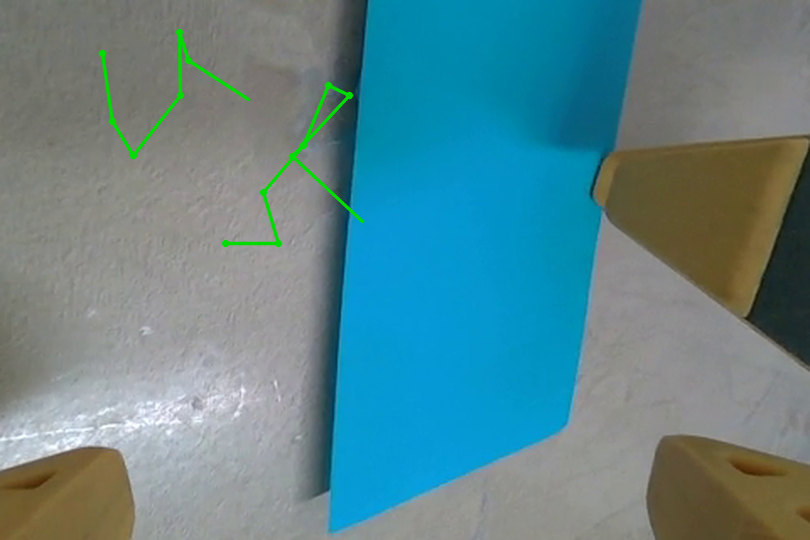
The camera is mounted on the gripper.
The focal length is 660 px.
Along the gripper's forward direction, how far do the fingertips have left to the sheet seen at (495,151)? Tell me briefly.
Still 90 millimetres.
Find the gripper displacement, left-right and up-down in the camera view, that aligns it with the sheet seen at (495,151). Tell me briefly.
Shift 28 millimetres right and 16 millimetres up.
